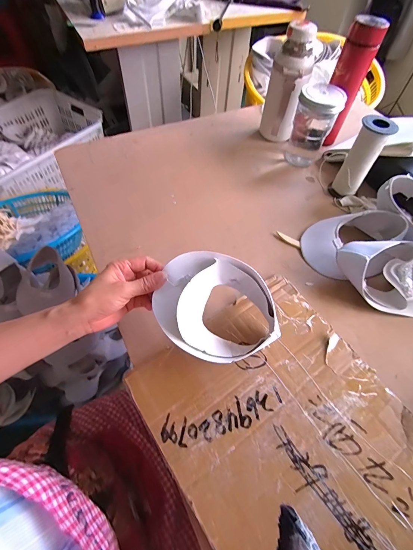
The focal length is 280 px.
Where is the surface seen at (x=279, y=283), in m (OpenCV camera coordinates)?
(0.116, 0.013, 0.447)

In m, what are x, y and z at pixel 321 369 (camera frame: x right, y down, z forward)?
(0.153, 0.126, 0.376)

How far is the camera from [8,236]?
1199 millimetres

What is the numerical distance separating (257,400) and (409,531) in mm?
192

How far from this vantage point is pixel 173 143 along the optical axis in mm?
621

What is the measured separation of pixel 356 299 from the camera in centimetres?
44.6

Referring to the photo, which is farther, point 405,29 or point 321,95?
point 405,29

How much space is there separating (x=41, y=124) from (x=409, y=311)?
202.5 centimetres

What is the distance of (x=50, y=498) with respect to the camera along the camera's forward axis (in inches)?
9.05

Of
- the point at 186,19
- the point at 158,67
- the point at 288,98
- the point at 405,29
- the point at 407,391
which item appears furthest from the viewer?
the point at 405,29

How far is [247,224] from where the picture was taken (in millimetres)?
514

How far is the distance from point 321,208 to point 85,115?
1.589 m

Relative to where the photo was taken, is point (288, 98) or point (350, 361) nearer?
point (350, 361)

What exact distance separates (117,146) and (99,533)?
2.107 feet

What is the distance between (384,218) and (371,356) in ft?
0.836

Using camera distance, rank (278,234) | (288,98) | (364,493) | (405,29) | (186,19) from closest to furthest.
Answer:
1. (364,493)
2. (278,234)
3. (288,98)
4. (186,19)
5. (405,29)

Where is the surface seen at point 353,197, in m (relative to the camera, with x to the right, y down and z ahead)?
(0.293, -0.155, 0.562)

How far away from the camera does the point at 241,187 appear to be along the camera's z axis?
566 millimetres

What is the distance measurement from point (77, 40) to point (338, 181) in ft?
4.142

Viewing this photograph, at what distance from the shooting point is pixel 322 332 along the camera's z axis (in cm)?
40.5

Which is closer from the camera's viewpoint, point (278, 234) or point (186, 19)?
point (278, 234)

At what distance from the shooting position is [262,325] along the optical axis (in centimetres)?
40.5

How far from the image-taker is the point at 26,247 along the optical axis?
2.901 feet
